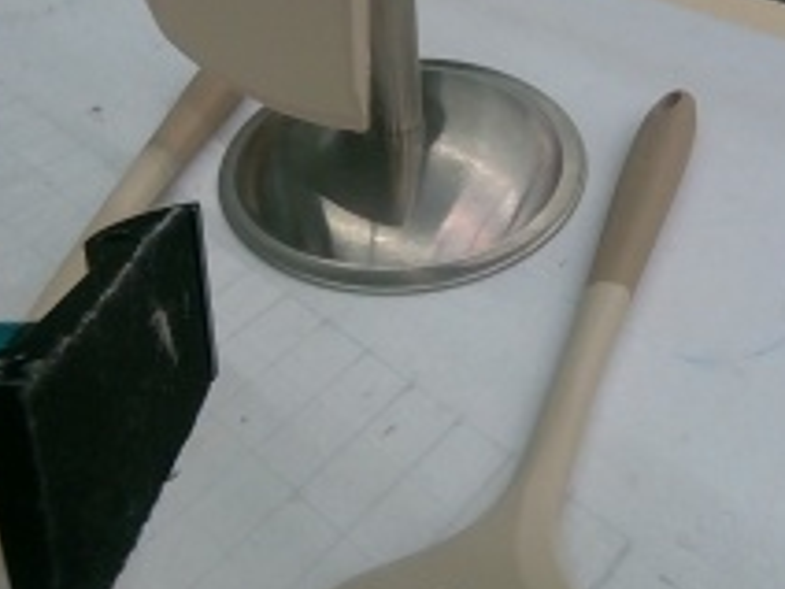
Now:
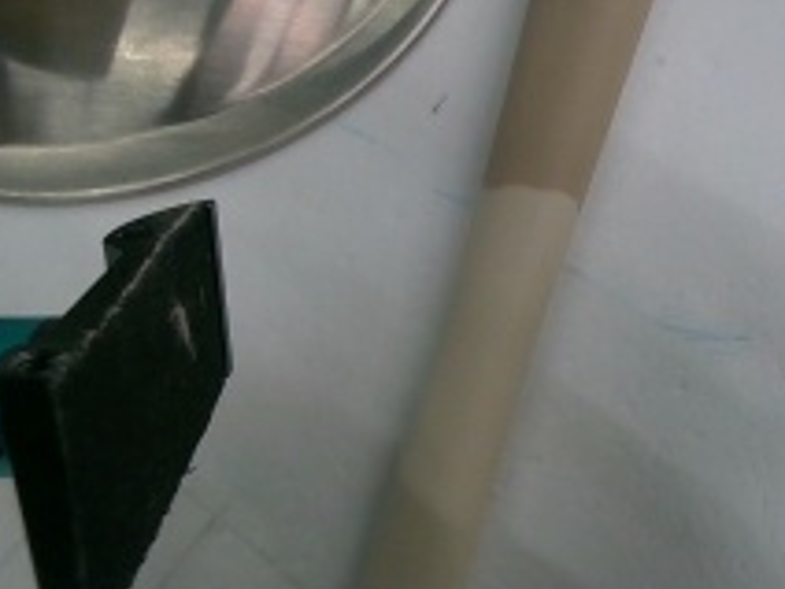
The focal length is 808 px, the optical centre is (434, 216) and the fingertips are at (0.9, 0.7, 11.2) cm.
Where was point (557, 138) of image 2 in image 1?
[619, 265]
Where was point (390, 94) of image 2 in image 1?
[539, 257]
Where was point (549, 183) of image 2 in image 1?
[616, 282]
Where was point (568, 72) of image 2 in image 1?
[624, 240]
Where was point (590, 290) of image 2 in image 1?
[639, 341]
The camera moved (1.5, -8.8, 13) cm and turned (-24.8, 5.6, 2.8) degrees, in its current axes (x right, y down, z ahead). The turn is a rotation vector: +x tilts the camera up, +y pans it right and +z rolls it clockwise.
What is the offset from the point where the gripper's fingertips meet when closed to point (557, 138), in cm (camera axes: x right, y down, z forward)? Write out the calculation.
Match in image 1: (619, 265)
Lens distortion: small
With the camera's turn undone = (619, 265) rotated by (24.8, -5.6, -2.8) degrees = (540, -105)
Parallax in y = -105 − 138 = -243 px
Pixels from centre = -105 − 216 = -321 px
Depth = (focal length × move down − pixels from centre × move ahead) ÷ parallax = (808 × (-8.8) − (-321) × 13) ÷ (-243) = (-7110.4 − (-4173)) ÷ (-243) = -2937.4 ÷ (-243) = 12.1 cm
Right of the camera = (x − centre x) × depth ÷ focal length = (557 − 434) × 12.1 ÷ 808 = 1.8 cm
Down from the camera = (y − centre y) × depth ÷ focal length = (138 − 216) × 12.1 ÷ 808 = -1.2 cm
Offset = (right, down, depth) − fingertips = (1.8, -1.2, 12.1) − (0.9, 0.7, 11.2) = (0.9, -1.9, 0.9) cm
Between the fingers? maybe
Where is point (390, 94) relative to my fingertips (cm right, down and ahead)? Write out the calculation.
Match in image 1: (539, 257)
Lens distortion: small
With the camera's turn undone = (539, 257) rotated by (24.8, -5.6, -2.8) degrees = (456, -111)
Parallax in y = -111 − 94 = -205 px
Pixels from centre = -111 − 216 = -327 px
Depth = (focal length × move down − pixels from centre × move ahead) ÷ parallax = (808 × (-8.8) − (-327) × 13) ÷ (-205) = (-7110.4 − (-4251)) ÷ (-205) = -2859.4 ÷ (-205) = 13.9 cm
Right of the camera = (x − centre x) × depth ÷ focal length = (390 − 434) × 13.9 ÷ 808 = -0.8 cm
Down from the camera = (y − centre y) × depth ÷ focal length = (94 − 216) × 13.9 ÷ 808 = -2.1 cm
Offset = (right, down, depth) − fingertips = (-0.8, -2.1, 13.9) − (0.9, 0.7, 11.2) = (-1.7, -2.8, 2.7) cm
Between the fingers? no
